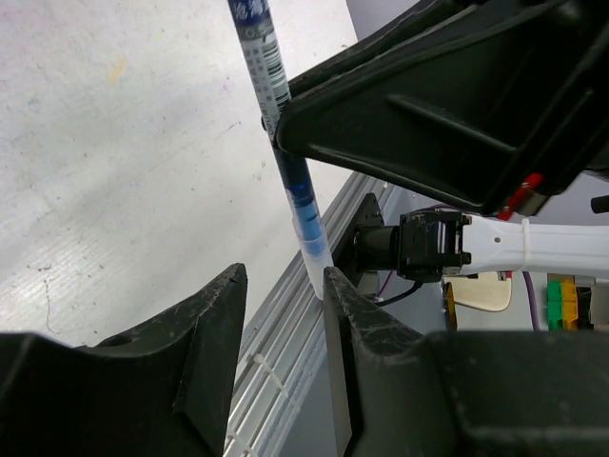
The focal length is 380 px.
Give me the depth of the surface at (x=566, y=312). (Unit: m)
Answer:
about 2.448 m
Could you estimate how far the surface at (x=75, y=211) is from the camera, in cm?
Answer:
about 23.1 cm
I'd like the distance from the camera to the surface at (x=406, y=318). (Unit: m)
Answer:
about 0.718 m
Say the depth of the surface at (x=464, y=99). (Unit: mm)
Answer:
about 119 mm
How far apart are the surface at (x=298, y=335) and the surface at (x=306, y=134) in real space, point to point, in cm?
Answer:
about 34.7 cm
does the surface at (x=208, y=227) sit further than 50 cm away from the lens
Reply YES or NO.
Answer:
NO
